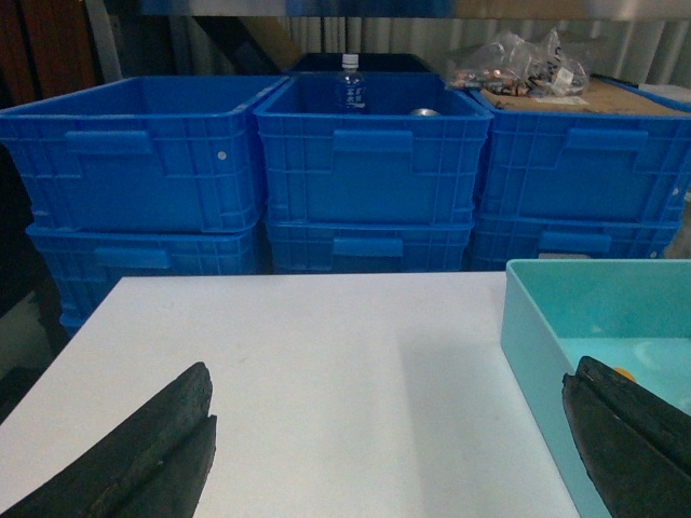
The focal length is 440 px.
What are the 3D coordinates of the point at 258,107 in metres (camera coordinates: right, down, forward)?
(-0.134, -0.224, 0.599)

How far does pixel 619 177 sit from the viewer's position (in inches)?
24.90

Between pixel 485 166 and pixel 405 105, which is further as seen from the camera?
pixel 405 105

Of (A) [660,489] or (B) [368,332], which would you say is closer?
(A) [660,489]

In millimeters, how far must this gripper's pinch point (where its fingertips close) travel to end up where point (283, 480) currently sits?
290

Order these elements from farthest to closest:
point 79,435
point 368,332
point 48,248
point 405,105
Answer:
1. point 405,105
2. point 48,248
3. point 368,332
4. point 79,435

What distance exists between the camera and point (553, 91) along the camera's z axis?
2.527 feet

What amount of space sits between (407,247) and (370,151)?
159mm

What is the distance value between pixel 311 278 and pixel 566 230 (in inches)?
15.71

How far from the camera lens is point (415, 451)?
36.6cm

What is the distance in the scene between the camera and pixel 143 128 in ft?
1.720

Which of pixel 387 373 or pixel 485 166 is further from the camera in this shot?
pixel 485 166

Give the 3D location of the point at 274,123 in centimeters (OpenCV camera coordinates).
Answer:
(-10.6, -19.2, 56.9)

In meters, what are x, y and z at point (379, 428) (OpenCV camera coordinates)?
(0.021, 0.141, 0.386)

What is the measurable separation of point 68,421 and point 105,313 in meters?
0.172

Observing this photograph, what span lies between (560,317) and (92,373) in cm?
49.9

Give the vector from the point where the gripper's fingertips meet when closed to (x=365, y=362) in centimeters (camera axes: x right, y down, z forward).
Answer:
(0.1, 7.5, 36.3)

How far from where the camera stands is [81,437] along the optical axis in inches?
14.98

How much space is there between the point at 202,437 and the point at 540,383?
34.5 centimetres

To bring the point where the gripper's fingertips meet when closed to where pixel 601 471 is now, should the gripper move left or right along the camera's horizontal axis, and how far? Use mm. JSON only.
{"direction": "right", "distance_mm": 43}

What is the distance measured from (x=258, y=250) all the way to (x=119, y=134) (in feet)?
0.779

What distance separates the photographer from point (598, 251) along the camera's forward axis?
2.209 ft

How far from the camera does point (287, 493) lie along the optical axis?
334mm

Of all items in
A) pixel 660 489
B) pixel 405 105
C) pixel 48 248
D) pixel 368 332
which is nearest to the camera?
pixel 660 489

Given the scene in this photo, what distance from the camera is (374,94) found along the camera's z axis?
92.5cm

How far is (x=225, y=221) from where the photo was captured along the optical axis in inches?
23.40

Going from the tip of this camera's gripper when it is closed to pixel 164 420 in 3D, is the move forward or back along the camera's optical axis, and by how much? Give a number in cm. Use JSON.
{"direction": "back", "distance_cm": 2.1}
